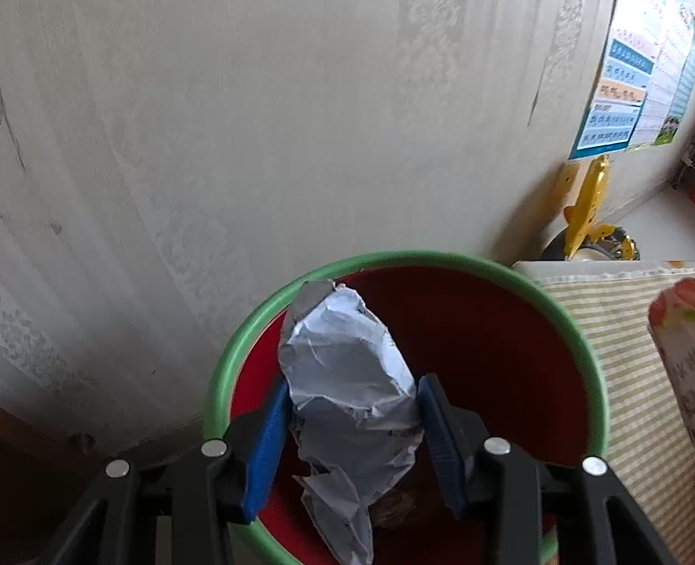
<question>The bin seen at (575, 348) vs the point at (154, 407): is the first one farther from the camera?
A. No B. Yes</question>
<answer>A.</answer>
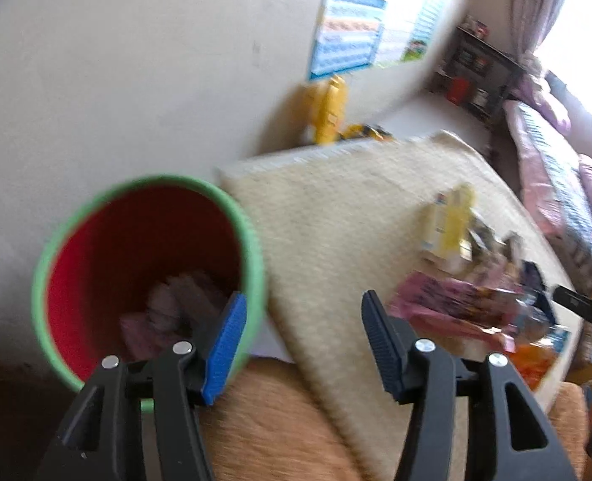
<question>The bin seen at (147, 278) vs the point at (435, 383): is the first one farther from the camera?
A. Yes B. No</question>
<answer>A.</answer>
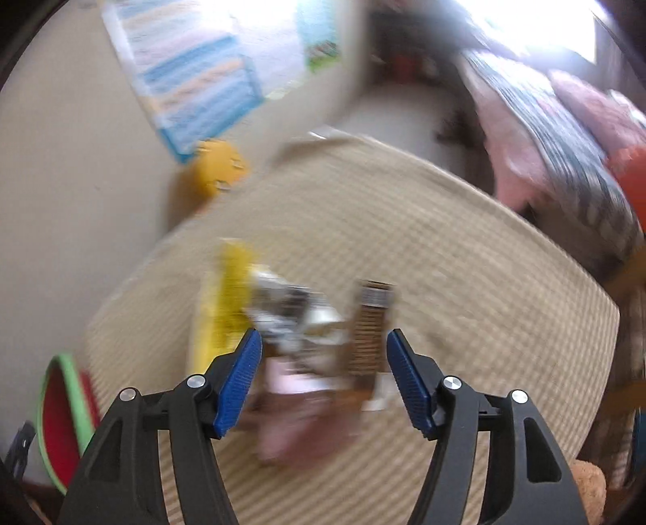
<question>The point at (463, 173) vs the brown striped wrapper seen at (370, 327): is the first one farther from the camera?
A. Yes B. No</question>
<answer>A.</answer>
